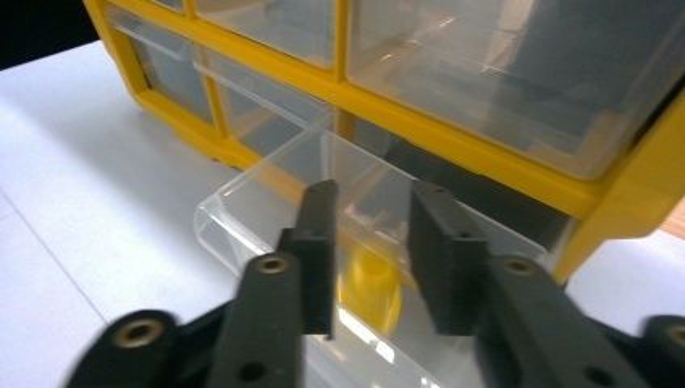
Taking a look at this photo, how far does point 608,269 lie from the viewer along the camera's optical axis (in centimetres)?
24.4

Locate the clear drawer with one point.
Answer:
(270, 201)

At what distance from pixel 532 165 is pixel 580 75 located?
3.6 cm

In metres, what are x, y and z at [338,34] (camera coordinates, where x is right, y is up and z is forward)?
(-0.002, 0.071, 0.156)

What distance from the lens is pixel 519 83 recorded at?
125 millimetres

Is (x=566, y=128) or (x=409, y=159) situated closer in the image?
(x=566, y=128)

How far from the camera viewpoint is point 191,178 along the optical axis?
0.296 meters

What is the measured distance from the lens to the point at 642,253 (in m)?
0.254

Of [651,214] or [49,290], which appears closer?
[651,214]

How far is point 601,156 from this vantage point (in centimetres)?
12.0

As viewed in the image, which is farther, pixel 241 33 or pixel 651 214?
pixel 241 33

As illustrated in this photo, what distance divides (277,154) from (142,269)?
147mm

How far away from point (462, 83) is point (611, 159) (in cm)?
5.8

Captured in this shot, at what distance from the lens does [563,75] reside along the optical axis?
0.115m

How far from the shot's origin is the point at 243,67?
21.4cm

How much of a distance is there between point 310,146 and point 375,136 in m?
0.035

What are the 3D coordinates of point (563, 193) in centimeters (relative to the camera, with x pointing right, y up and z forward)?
(8.2, 0.0, 13.0)

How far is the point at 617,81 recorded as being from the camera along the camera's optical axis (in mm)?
107
